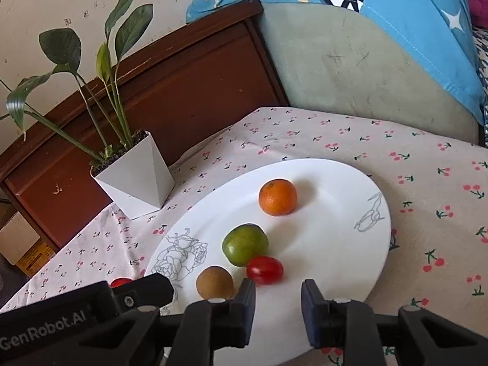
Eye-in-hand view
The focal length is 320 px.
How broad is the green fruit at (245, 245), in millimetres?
roughly 33 mm

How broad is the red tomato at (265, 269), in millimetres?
roughly 25 mm

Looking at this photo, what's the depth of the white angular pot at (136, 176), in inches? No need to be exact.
Close to 14 in.

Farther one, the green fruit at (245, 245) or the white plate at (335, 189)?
The more distant is the white plate.

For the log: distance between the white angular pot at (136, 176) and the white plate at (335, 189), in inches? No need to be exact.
They're about 9 in apart.

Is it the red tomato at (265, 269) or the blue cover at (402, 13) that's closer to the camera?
The red tomato is closer.

